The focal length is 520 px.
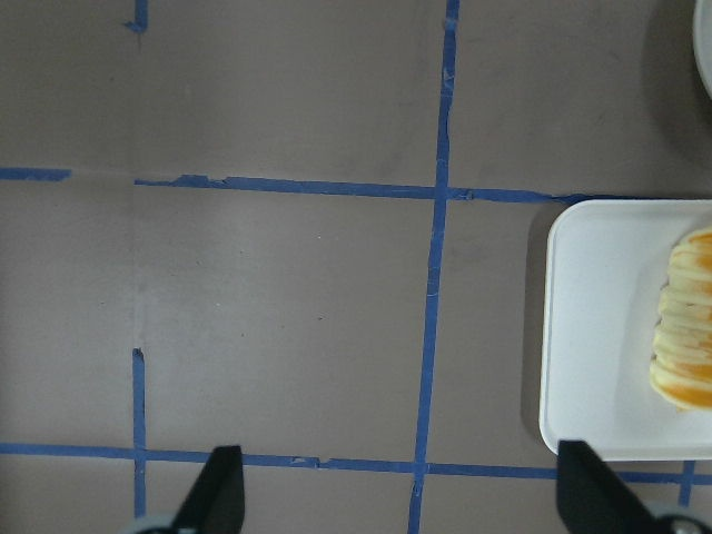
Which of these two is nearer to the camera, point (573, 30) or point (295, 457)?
point (573, 30)

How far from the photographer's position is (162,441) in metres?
0.44

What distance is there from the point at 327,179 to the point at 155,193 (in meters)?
0.14

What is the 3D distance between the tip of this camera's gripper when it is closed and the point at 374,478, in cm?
31.0

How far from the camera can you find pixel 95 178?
40.9 centimetres

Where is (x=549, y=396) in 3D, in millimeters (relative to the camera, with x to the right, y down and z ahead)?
(158, 108, 430)

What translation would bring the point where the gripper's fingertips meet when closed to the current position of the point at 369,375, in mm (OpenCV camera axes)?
(-2, 33, 271)

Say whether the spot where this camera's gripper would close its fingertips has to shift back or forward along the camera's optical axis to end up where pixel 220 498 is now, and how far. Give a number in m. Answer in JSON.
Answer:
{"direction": "back", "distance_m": 0.038}

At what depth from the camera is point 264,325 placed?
425 mm

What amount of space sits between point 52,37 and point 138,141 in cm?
10.1

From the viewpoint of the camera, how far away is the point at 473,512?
44.8 centimetres

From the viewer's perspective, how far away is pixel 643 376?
42.9cm

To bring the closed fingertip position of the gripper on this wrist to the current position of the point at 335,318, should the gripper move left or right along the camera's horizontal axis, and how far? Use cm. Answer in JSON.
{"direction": "left", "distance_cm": 3.1}

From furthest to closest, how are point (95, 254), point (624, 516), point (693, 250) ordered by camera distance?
1. point (95, 254)
2. point (693, 250)
3. point (624, 516)

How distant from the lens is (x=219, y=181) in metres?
0.41

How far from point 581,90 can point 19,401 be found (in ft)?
1.72

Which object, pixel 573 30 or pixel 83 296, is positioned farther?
pixel 83 296

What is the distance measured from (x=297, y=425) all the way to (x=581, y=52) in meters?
0.38

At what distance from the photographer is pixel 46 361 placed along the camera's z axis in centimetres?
42.9

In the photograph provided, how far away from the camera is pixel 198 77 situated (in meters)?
0.40

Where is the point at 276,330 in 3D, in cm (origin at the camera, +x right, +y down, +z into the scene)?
(-6.7, 5.3, 42.6)

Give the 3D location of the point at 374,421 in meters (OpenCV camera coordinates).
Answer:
(0.013, 0.130, 0.437)

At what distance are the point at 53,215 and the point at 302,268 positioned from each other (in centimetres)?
20.2

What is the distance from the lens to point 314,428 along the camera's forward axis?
43.7 cm

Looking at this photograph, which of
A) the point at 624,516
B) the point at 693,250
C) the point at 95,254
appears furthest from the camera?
the point at 95,254

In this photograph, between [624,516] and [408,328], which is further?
[408,328]

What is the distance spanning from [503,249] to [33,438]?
0.42 meters
